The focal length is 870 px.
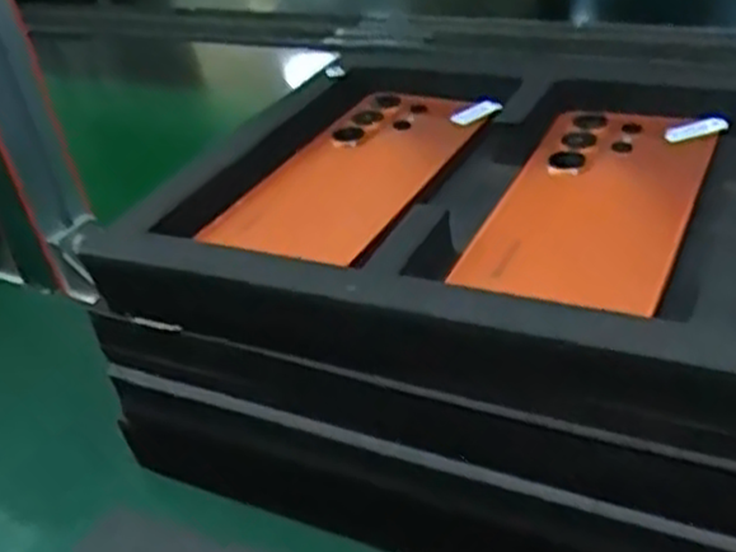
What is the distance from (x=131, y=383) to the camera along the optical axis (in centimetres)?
38.5

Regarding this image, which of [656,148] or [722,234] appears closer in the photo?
[722,234]

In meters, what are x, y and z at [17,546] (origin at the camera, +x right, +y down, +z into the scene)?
(-0.161, 0.124, 0.402)

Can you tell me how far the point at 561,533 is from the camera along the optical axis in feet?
1.001

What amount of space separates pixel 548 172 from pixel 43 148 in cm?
31.2

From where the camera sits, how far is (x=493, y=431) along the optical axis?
310 millimetres

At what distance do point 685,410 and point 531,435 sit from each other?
0.066 metres

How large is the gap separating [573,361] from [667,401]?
30 millimetres

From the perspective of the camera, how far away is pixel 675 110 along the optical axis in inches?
16.20

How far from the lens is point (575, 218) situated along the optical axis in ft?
1.154

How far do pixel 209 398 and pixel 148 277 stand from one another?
0.062 metres

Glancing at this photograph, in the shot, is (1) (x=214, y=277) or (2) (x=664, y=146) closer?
(1) (x=214, y=277)

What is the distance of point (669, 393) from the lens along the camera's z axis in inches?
10.13

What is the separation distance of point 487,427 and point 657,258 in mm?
89

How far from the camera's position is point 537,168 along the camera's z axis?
388 mm

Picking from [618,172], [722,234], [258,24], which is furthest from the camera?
[258,24]

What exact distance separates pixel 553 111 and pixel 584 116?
1.5cm

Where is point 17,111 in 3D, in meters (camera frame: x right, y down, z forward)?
(-0.202, -0.095, 0.503)

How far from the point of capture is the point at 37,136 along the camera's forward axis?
52.1cm

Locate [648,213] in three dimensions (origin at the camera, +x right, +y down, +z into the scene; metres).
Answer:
(0.113, -0.025, 0.348)

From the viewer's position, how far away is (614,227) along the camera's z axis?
34.1 cm

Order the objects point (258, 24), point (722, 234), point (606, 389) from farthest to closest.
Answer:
point (258, 24)
point (722, 234)
point (606, 389)
